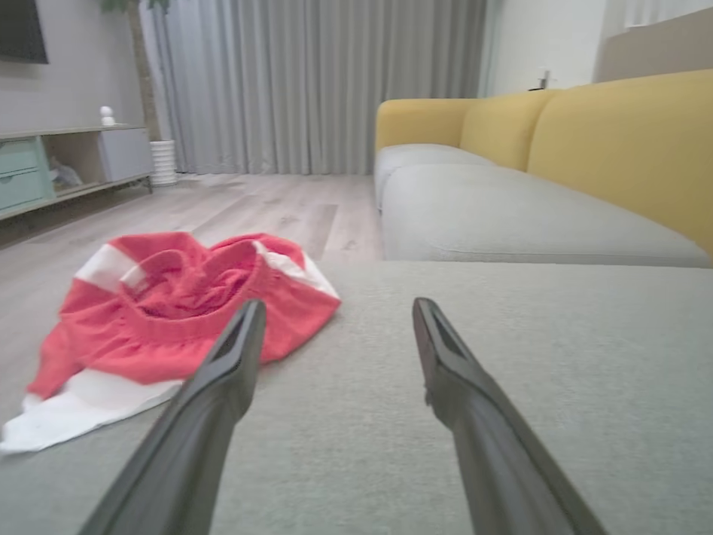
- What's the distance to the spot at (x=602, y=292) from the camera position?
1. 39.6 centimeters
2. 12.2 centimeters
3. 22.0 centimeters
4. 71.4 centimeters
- 1
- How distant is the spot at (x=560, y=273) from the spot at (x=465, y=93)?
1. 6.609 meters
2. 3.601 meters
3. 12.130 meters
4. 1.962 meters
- 2
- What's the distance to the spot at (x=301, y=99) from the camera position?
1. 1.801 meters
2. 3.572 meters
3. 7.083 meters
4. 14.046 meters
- 2
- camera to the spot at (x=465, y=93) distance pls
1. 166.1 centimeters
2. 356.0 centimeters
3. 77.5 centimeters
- 2
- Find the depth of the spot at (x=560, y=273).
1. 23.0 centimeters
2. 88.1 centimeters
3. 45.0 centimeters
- 3
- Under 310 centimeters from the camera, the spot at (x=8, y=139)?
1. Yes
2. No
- 1
